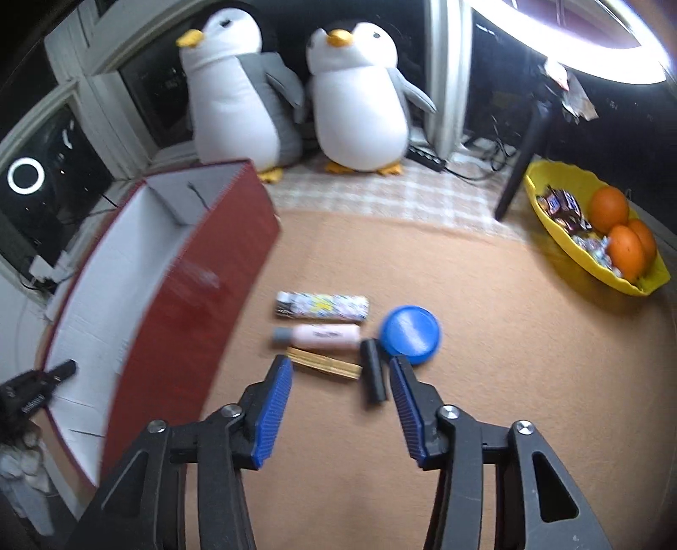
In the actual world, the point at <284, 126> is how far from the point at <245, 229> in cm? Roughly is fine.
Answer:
18 centimeters
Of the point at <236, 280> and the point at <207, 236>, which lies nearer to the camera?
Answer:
the point at <207, 236>
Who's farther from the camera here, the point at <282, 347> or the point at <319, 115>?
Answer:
the point at <319, 115>
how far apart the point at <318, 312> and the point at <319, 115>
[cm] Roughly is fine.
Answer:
24 centimeters
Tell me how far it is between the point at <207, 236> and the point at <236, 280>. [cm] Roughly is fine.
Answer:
6 centimeters
